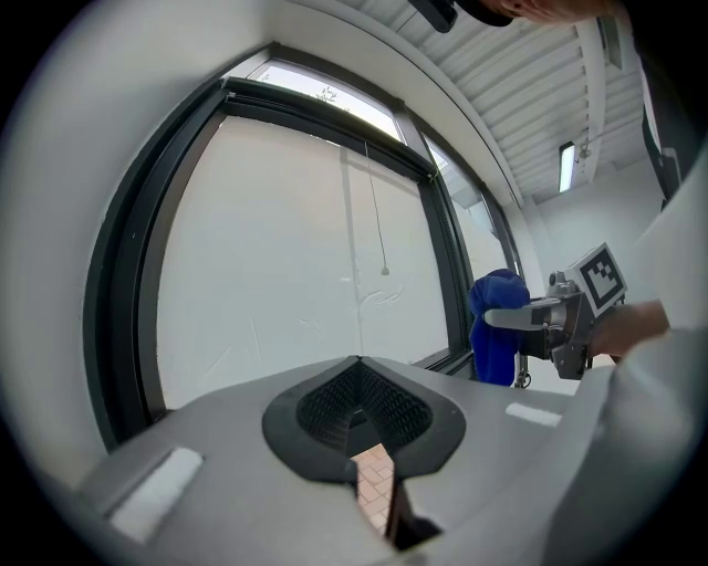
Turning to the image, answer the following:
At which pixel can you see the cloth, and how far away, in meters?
[493,333], 0.176 meters

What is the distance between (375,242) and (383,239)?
0.120 ft

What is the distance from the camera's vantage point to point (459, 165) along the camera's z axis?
4.689ft

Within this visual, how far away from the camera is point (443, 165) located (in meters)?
1.361

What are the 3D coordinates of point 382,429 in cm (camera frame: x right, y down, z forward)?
(1.5, 8.8, 7.8)

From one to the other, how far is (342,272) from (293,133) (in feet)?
1.555

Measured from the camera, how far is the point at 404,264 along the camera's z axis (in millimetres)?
518

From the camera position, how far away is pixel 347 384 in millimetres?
90

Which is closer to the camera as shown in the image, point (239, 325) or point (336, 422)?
point (336, 422)

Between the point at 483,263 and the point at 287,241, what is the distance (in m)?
1.232

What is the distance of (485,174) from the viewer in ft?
5.222

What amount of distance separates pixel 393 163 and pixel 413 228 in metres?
0.271

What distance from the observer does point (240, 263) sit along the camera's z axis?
275mm

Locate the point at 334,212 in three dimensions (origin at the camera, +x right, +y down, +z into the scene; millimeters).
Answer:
(-59, -176, 418)

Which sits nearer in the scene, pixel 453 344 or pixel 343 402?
pixel 343 402

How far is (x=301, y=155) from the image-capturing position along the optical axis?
1.324 ft

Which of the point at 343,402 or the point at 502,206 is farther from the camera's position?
the point at 502,206

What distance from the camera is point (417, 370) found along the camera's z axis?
87 mm
